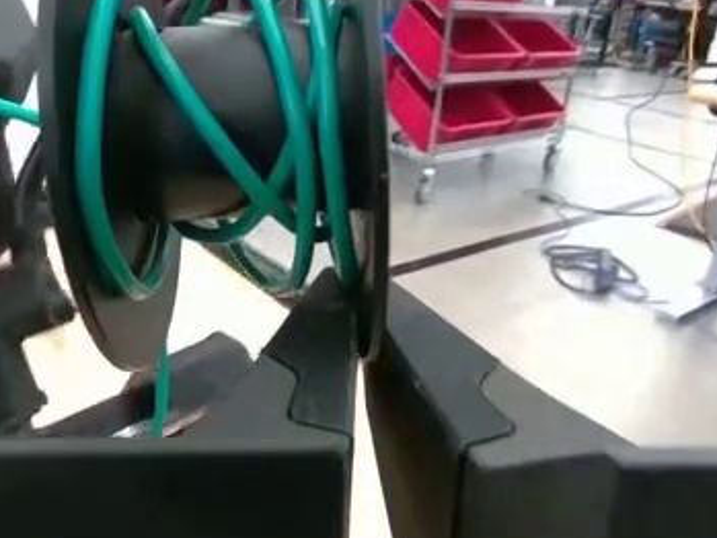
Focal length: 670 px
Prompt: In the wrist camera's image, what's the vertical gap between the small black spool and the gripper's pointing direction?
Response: up by 1.9 cm

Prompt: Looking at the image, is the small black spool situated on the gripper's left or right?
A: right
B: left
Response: B

